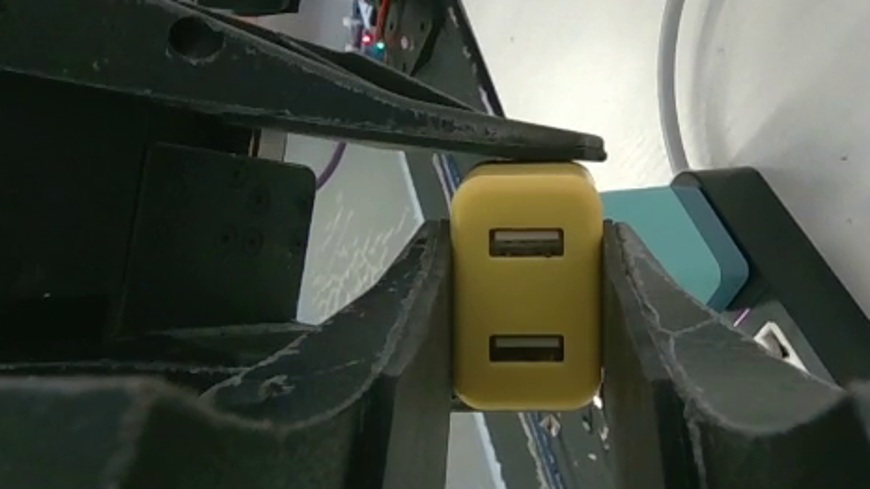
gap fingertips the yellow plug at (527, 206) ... 0.7 in
